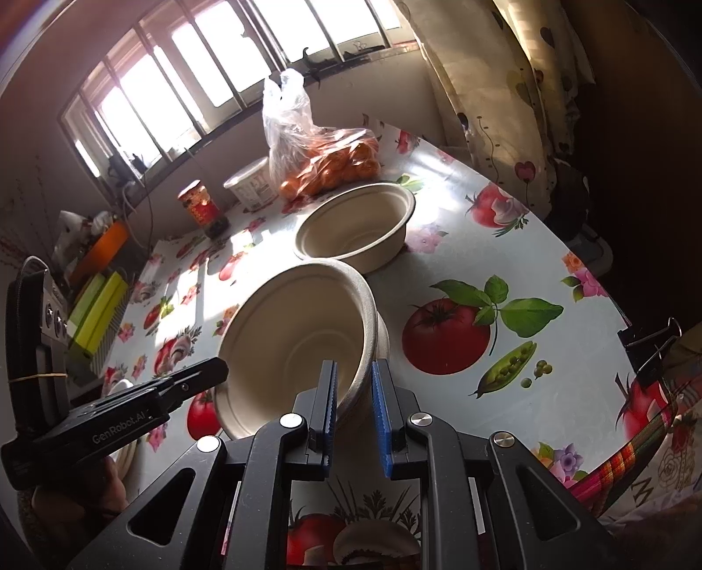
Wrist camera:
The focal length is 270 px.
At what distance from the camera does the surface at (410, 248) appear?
Around 275 millimetres.
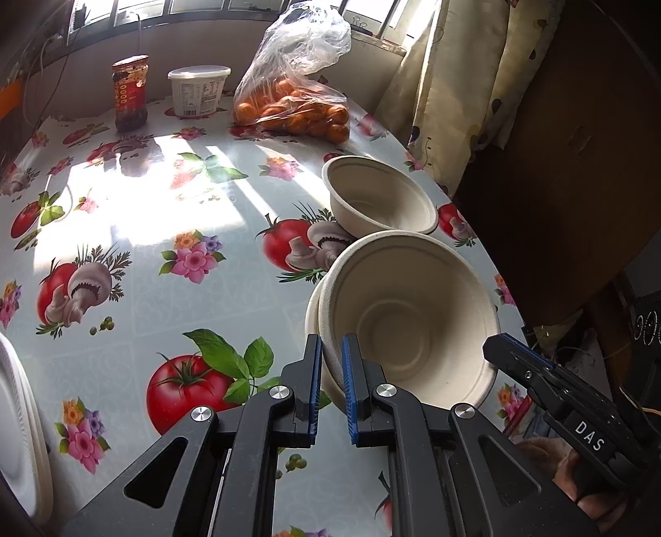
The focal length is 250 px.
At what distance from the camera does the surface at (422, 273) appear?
Around 182 millimetres.
